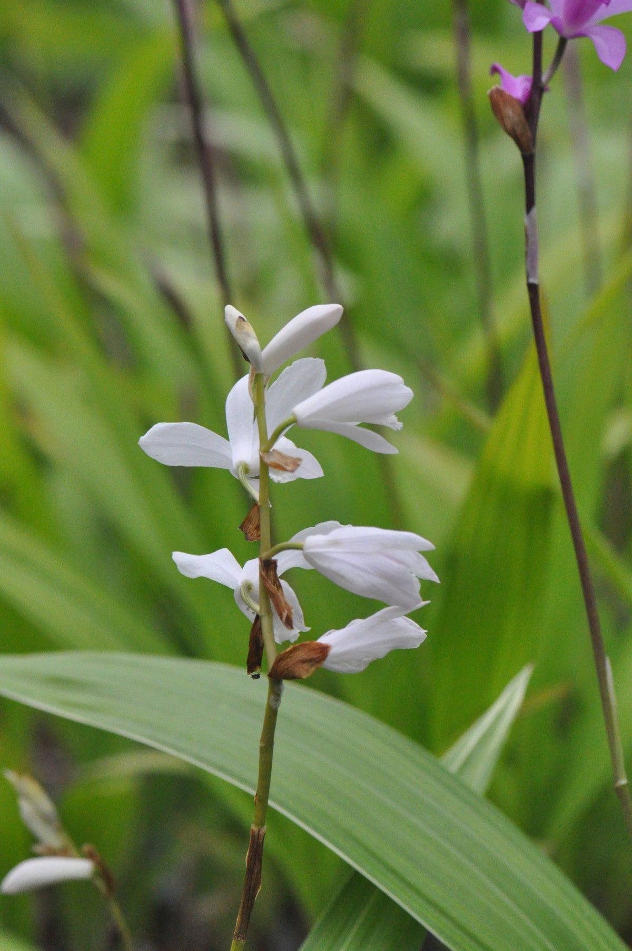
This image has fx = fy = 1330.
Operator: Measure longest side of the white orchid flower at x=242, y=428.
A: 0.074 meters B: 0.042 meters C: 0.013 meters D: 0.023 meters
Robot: B
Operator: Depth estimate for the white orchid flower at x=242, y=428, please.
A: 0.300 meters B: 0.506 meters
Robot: A
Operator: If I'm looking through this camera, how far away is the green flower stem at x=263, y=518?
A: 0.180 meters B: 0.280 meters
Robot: B
